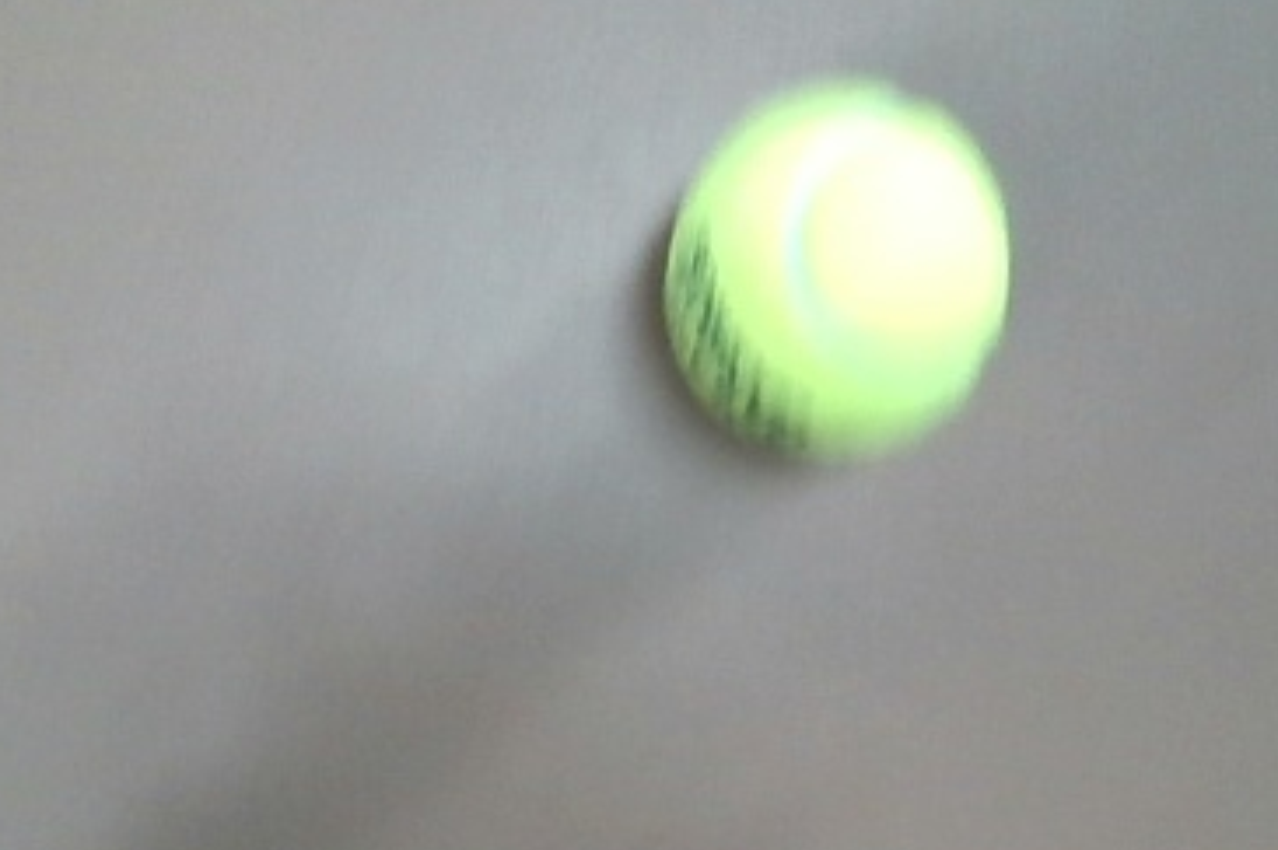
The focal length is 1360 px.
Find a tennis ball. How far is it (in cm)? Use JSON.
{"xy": [838, 232], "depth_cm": 25.2}
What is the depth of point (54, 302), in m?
0.29
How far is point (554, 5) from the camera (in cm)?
29.6
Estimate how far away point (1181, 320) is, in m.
0.32
